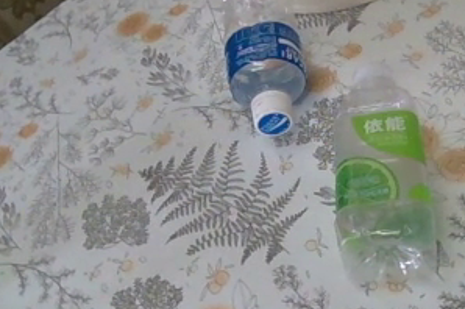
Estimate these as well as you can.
Which of the two, the blue label at pixel (266, 41) or the green label at pixel (390, 131), is further from the camera? -> the blue label
Looking at the picture, what's the actual width of the green label at pixel (390, 131)? -> about 3.9 cm
